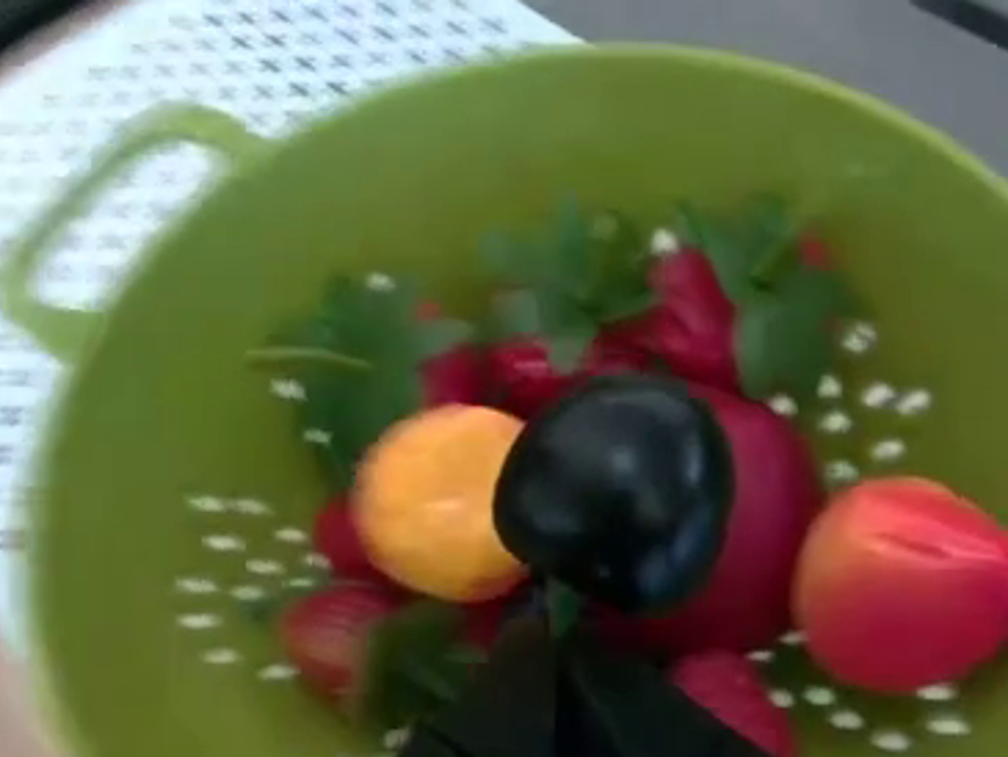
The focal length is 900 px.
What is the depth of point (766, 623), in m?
0.132
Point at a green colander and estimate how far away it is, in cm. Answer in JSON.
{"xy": [992, 390], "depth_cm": 12.9}
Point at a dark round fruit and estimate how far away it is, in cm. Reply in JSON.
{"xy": [611, 506], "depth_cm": 9.9}
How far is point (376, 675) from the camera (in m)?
0.139
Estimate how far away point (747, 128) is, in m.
0.148
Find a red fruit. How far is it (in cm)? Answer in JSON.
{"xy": [716, 675], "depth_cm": 12.5}
